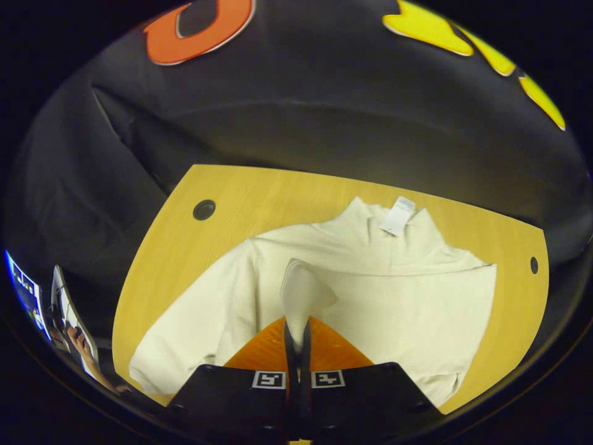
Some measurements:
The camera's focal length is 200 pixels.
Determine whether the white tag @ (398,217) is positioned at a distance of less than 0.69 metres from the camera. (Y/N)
Y
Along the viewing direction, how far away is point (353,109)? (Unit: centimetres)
24.6 centimetres
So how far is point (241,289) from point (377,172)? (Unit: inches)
13.6 inches
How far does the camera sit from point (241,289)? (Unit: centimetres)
27.5 centimetres
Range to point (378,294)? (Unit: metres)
0.256 metres
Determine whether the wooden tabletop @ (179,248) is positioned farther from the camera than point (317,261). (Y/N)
Y
